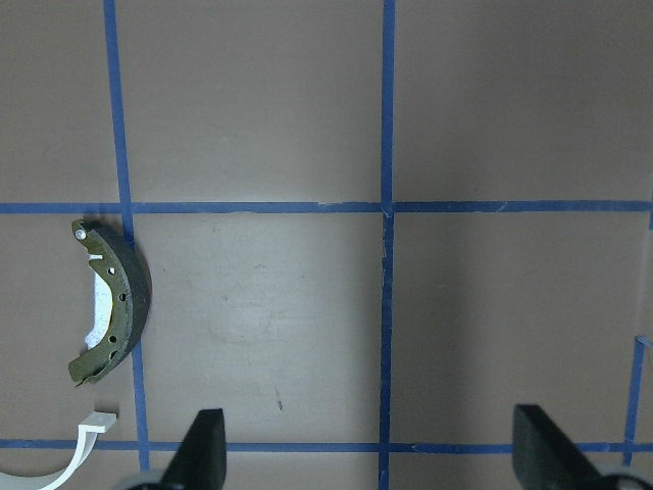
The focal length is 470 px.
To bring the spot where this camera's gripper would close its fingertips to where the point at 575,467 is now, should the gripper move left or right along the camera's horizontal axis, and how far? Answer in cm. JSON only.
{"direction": "right", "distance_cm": 4.6}

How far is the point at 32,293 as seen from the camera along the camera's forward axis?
450 millimetres

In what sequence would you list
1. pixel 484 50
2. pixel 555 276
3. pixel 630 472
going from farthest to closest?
pixel 630 472 → pixel 555 276 → pixel 484 50

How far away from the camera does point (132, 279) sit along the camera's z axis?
0.424 meters

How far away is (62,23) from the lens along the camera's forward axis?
40.7cm

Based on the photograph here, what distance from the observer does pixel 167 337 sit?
455 millimetres

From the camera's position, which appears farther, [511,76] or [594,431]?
[594,431]

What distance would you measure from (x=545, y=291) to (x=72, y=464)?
478 millimetres

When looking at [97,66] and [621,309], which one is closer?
[97,66]

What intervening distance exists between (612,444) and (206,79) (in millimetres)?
518

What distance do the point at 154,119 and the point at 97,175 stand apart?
0.241ft

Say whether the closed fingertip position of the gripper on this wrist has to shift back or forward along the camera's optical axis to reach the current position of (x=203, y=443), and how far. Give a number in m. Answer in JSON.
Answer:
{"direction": "back", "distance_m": 0.037}

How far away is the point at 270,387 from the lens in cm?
46.2

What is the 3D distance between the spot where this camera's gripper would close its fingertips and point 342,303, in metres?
0.285

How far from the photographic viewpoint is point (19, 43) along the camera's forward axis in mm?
411

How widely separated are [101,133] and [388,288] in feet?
0.968

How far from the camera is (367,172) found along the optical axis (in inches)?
16.69

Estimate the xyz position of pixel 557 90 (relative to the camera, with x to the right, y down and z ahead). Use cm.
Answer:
(19.8, -13.5, 40.9)

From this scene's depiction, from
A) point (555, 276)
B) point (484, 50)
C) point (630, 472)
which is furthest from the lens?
point (630, 472)

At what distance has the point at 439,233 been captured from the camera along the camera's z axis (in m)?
0.432

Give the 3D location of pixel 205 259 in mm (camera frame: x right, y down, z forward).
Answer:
(-115, 12, 441)

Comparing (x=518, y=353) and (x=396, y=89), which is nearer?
(x=396, y=89)

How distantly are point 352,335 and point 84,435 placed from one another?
0.886 ft

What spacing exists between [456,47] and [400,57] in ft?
0.159

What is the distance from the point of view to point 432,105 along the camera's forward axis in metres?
0.413

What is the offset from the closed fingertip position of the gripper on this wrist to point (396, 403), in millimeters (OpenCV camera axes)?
(53, 96, 302)

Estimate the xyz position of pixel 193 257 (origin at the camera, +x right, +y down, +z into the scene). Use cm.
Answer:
(-12.6, 1.0, 44.1)
